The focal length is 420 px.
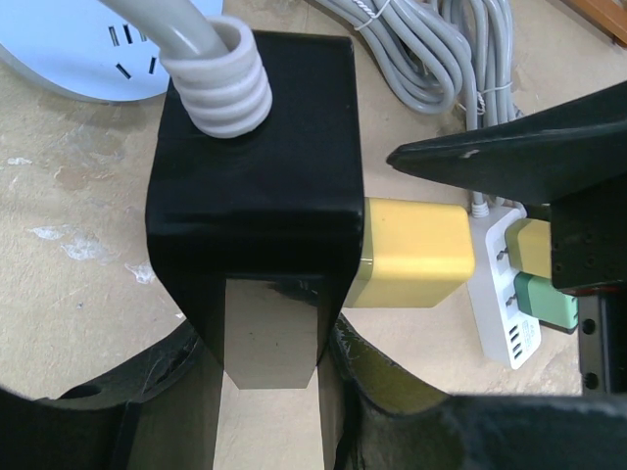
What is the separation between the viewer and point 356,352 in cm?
9.5

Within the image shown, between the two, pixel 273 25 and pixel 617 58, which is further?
pixel 617 58

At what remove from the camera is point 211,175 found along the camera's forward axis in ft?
0.21

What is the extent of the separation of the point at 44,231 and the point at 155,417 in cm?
17.5

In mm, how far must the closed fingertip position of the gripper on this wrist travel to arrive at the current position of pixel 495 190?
104

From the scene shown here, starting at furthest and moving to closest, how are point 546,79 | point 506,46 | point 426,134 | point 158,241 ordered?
point 546,79 > point 426,134 > point 506,46 > point 158,241

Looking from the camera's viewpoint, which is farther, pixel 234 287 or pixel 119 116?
pixel 119 116

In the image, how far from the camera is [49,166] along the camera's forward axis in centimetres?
19.8

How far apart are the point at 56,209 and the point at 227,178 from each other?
0.18m

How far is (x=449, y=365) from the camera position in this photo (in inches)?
15.78

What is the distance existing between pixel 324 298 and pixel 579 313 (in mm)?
140

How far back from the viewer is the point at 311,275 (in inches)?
2.73

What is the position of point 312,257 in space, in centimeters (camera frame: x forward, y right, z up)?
(6.7, 0.0, -0.3)

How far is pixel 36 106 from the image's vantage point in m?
0.19

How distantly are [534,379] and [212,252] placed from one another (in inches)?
20.97

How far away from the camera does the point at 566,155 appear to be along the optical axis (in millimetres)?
145

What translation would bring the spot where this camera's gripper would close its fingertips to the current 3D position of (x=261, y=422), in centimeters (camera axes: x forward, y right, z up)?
(14.6, -2.3, -10.6)

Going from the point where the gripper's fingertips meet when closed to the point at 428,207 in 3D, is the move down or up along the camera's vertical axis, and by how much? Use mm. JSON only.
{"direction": "up", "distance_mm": 35}

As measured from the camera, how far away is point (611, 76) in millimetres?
465

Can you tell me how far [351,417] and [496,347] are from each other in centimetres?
38.9

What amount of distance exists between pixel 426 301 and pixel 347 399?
78mm

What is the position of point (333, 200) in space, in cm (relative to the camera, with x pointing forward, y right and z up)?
(6.5, 0.3, 0.5)

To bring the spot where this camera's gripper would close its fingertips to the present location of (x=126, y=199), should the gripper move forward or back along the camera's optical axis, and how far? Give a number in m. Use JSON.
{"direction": "forward", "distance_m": 0.072}

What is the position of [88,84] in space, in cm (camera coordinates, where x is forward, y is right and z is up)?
(17.4, -9.5, 6.4)

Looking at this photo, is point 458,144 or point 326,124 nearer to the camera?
point 326,124

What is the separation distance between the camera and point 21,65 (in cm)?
16.0

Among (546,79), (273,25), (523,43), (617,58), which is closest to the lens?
(273,25)
